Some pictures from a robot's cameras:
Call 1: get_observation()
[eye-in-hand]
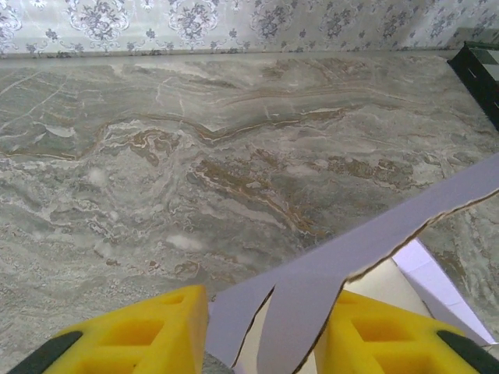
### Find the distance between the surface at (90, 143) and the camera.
approximately 32.0 cm

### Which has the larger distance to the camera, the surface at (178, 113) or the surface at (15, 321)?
the surface at (178, 113)

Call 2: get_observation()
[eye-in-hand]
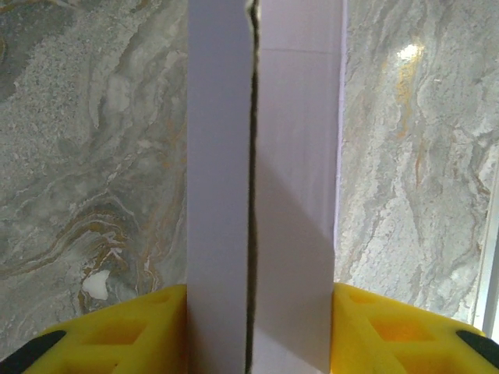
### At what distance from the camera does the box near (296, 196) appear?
approximately 7.9 cm

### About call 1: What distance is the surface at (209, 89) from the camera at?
approximately 39.6 cm

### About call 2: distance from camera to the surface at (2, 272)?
approximately 20.7 cm

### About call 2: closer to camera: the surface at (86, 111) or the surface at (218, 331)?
the surface at (218, 331)

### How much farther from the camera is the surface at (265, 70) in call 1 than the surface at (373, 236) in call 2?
20.8 cm

